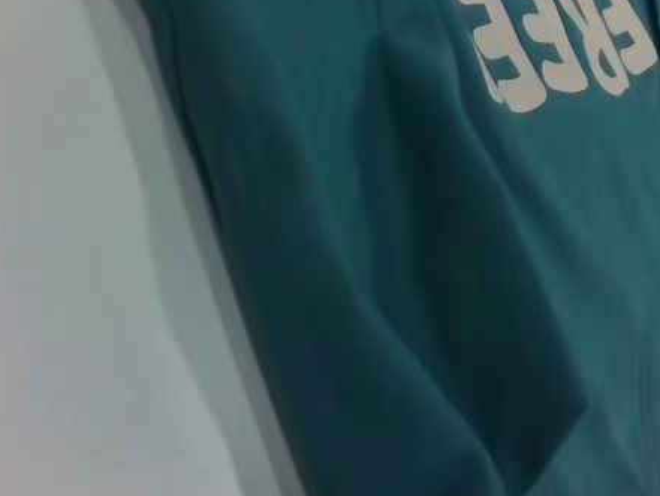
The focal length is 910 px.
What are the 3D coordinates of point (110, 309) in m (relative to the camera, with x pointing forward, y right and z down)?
(0.179, -0.044, 0.012)

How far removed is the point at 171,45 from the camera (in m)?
0.206

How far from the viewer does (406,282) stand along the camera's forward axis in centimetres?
23.5

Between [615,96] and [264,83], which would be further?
[615,96]

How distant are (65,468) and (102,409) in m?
0.013

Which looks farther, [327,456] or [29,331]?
[327,456]

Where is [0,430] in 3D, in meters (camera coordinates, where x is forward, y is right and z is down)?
(0.156, -0.056, 0.031)

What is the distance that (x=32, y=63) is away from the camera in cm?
18.6

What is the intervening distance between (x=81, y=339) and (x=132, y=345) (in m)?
0.011

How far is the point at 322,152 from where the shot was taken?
235 millimetres

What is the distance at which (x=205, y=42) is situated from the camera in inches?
7.90

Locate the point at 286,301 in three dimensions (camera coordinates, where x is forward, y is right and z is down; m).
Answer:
(0.194, -0.009, 0.012)

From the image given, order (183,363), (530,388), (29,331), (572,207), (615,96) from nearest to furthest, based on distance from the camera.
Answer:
(29,331) → (183,363) → (530,388) → (572,207) → (615,96)

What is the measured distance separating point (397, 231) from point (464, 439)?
0.069 metres

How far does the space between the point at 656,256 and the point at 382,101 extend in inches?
6.03

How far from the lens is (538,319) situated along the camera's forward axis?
22.3cm

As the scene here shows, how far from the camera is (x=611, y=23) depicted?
40.9 centimetres

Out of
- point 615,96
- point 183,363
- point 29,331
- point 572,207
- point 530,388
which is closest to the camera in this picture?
point 29,331

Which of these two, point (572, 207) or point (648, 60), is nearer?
point (572, 207)

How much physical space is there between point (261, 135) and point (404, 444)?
72 millimetres

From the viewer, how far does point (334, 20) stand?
0.254 metres

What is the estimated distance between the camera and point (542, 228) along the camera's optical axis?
294 mm

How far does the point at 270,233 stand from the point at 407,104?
80 mm
